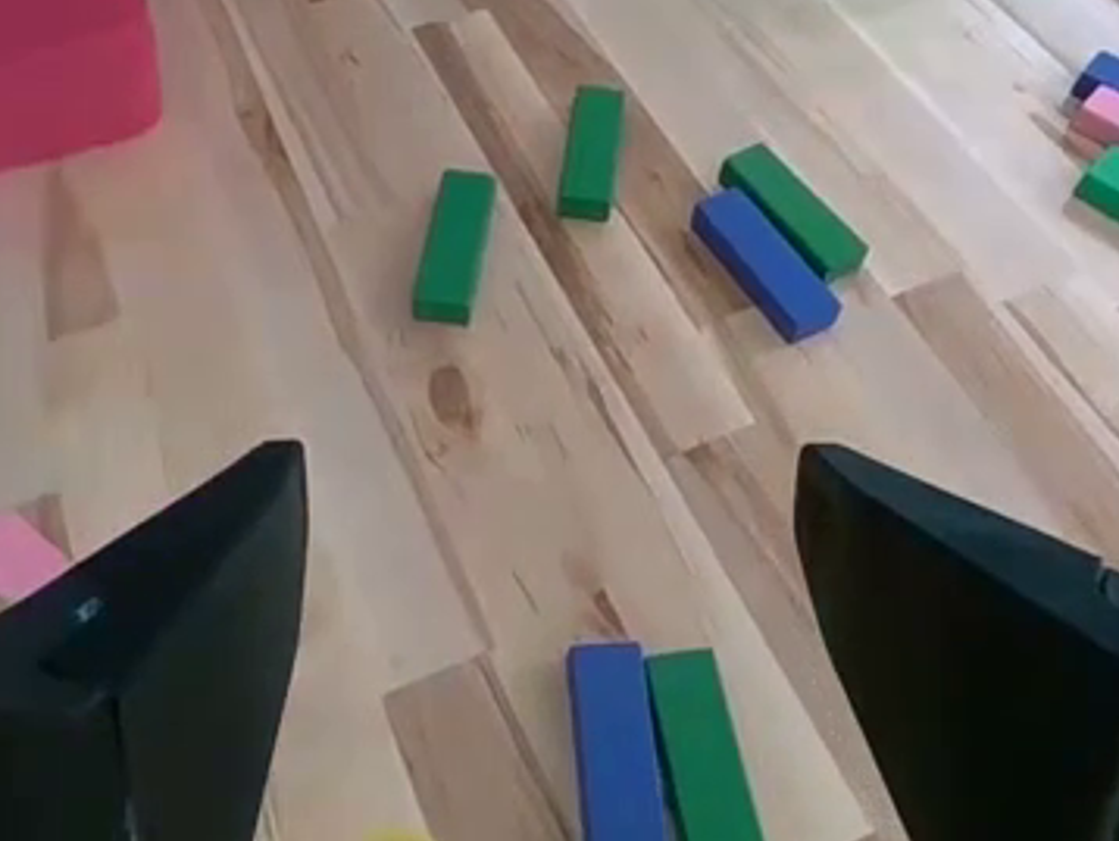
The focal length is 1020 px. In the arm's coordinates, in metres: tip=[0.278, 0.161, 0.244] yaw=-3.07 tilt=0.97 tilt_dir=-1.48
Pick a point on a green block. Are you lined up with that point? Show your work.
Green block: at (695, 736)
Going straight down, the gripper lands at: (538, 833)
Error right in the picture ≈ 0.051 m
Error up in the picture ≈ 0.026 m
Picture right, in the arm's axes = (cos(yaw), sin(yaw)) = (cos(-3.07), sin(-3.07)) = (-0.997, -0.072)
Picture up, in the arm's axes = (-sin(yaw), cos(yaw)) = (0.072, -0.997)
Move = error right × picture right + error up × picture up = 0.051 × (-0.997, -0.072) + 0.026 × (0.072, -0.997) = (-0.049, -0.030) m
New position = tip + move = (0.278, 0.161) + (-0.049, -0.030) = (0.229, 0.131) m
Length of the move = √((-0.049)² + (-0.030)²) = 0.057 m
Lined up (within 0.02 m)? 0.057 ≥ 0.02, so no
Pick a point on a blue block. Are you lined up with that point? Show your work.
Blue block: at (751, 248)
Going straight down, the gripper lands at: (538, 833)
Error right in the picture ≈ 0.099 m
Error up in the picture ≈ 0.229 m
Picture right, in the arm's axes = (cos(yaw), sin(yaw)) = (cos(-3.07), sin(-3.07)) = (-0.997, -0.072)
Picture up, in the arm's axes = (-sin(yaw), cos(yaw)) = (0.072, -0.997)
Move = error right × picture right + error up × picture up = 0.099 × (-0.997, -0.072) + 0.229 × (0.072, -0.997) = (-0.082, -0.235) m
New position = tip + move = (0.278, 0.161) + (-0.082, -0.235) = (0.196, -0.074) m
Length of the move = √((-0.082)² + (-0.235)²) = 0.249 m
Lined up (within 0.02 m)? 0.249 ≥ 0.02, so no
